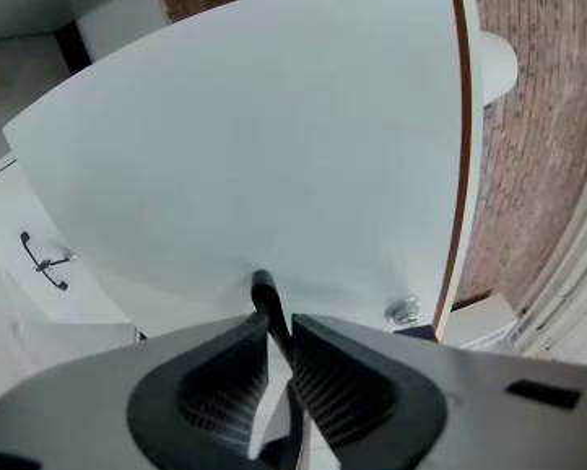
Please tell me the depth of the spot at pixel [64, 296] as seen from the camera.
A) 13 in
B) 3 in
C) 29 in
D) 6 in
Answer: A
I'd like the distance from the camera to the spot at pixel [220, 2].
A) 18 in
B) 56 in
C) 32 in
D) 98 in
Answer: A
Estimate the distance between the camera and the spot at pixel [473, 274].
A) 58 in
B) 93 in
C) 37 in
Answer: A
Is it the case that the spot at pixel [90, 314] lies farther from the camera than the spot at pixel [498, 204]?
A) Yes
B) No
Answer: B
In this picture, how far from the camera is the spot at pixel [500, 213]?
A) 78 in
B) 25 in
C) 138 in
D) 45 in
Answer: D
